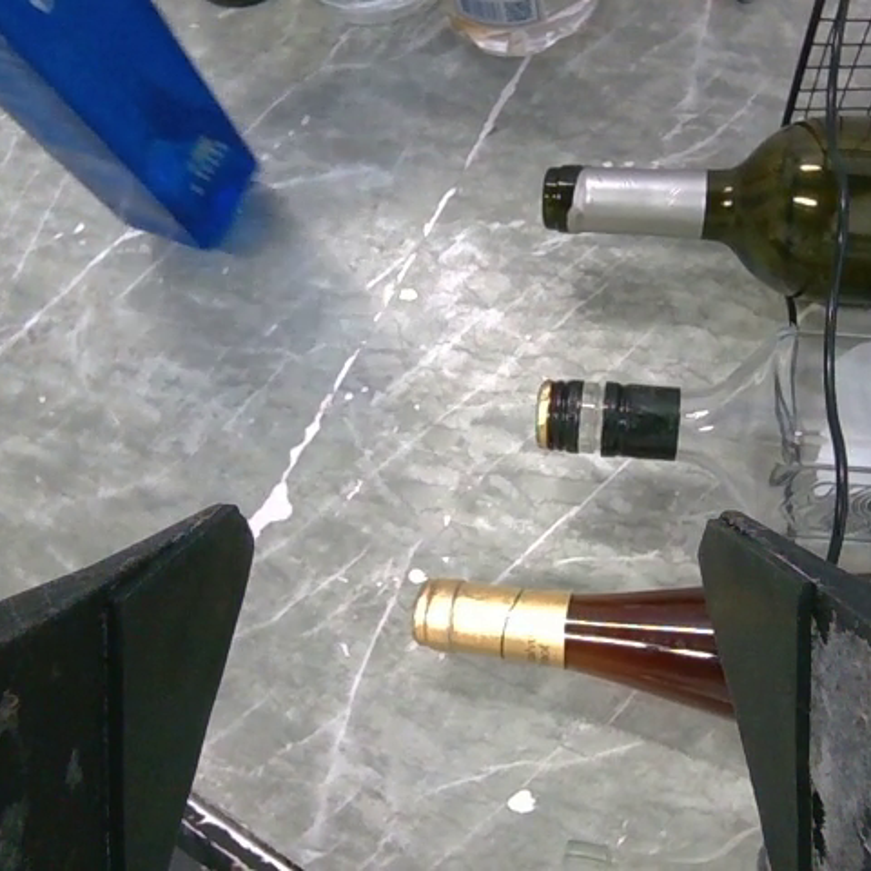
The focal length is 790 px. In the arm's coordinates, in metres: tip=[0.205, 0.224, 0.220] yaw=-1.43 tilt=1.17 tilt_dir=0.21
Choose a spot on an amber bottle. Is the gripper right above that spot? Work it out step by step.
Amber bottle: at (628, 639)
Where the gripper would land: (563, 601)
Error right in the picture: about 0.024 m
Error up in the picture: about -0.015 m
Picture right, in the arm's axes = (cos(yaw), sin(yaw)) = (cos(-1.43), sin(-1.43)) = (0.140, -0.990)
Picture up, in the arm's axes = (-sin(yaw), cos(yaw)) = (0.990, 0.140)
Move = error right * picture right + error up * picture up = 0.024 * (0.140, -0.990) + (-0.015) * (0.990, 0.140) = (-0.011, -0.026) m
Target = tip + move = (0.205, 0.224) + (-0.011, -0.026) = (0.194, 0.198) m
Distance to move = sqrt((-0.011)^2 + (-0.026)^2) = 0.028 m
Lined up (within 0.02 m)? 0.028 >= 0.02, so no
